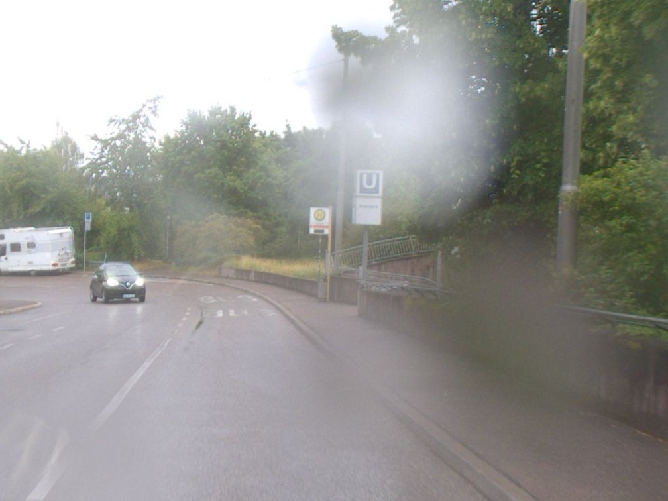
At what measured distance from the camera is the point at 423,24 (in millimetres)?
18332

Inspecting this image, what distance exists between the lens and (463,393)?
12332 millimetres

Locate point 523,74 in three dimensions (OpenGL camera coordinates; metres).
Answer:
(3.32, 2.94, -19.09)

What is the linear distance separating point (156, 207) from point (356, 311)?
43.7 m

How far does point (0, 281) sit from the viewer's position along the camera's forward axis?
2664 inches

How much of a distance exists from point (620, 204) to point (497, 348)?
2480 millimetres

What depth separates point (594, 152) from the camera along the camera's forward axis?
54.1ft

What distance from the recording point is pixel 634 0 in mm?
10943

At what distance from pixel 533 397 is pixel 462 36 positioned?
7.34 meters

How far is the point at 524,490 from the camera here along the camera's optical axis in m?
7.12

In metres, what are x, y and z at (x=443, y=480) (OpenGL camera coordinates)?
(0.80, -1.61, -7.90)

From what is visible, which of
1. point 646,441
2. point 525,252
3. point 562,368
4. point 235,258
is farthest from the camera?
point 235,258

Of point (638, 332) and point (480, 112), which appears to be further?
point (480, 112)

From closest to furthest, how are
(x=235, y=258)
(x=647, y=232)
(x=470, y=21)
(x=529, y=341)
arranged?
(x=529, y=341) → (x=647, y=232) → (x=470, y=21) → (x=235, y=258)

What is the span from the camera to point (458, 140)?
19.2 meters

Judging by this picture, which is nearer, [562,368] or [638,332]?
[638,332]

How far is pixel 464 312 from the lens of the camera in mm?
17258

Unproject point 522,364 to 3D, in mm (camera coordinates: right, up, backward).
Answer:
(2412, -1388, -13878)

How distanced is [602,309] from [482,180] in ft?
19.4

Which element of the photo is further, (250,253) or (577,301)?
(250,253)

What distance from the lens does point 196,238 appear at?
65880 millimetres

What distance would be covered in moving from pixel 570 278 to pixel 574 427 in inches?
124

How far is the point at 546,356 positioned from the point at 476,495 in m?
5.79
